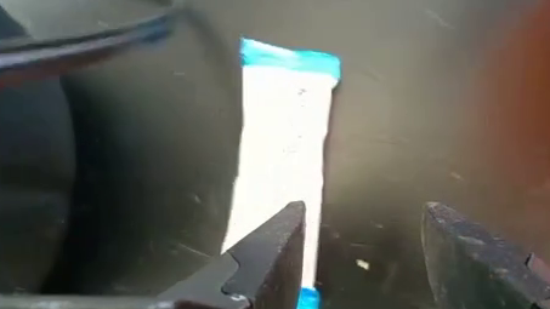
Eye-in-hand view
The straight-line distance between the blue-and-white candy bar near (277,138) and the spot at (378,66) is 4.6 cm.
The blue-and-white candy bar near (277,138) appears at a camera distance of 14.4 cm.
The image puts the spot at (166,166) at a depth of 15.2 cm.
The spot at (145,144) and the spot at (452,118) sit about 11.5 cm from each other.
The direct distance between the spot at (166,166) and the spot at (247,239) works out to 8.0 cm.
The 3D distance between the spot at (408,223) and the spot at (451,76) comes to 5.6 cm.
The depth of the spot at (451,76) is 13.8 cm.
